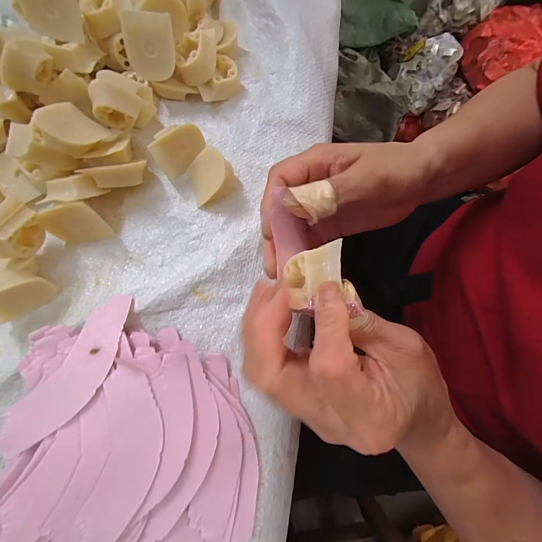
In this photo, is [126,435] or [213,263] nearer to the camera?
[126,435]

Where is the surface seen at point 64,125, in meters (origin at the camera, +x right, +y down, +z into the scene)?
(-0.154, -0.109, 0.220)

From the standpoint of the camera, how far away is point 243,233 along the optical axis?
0.25m

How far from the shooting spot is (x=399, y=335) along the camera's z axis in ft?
0.48

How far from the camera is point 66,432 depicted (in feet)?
0.64

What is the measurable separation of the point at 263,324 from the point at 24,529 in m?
0.19

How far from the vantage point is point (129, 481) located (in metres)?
0.19

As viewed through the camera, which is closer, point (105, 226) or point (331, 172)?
point (331, 172)

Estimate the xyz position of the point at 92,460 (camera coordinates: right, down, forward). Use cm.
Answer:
(-11.1, 11.8, 19.2)

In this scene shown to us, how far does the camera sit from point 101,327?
0.22 metres

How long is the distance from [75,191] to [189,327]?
0.438 feet

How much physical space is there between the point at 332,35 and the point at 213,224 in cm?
25.7

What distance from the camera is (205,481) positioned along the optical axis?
20.1cm

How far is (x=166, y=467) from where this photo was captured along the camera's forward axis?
193mm

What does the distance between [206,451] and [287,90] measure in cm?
31.4

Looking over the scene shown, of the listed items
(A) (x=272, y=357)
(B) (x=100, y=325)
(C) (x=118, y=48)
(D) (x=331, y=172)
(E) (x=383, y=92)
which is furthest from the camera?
(E) (x=383, y=92)

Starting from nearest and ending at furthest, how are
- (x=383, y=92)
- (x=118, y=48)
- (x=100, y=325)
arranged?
(x=100, y=325)
(x=118, y=48)
(x=383, y=92)

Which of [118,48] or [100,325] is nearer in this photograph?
[100,325]

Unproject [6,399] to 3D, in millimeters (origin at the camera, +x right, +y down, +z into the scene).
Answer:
(-192, 93, 225)

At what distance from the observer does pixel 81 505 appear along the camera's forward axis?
0.19 metres

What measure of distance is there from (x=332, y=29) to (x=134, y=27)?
0.21 m

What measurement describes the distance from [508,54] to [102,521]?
1.23 metres

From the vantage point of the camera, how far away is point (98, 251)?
250 millimetres
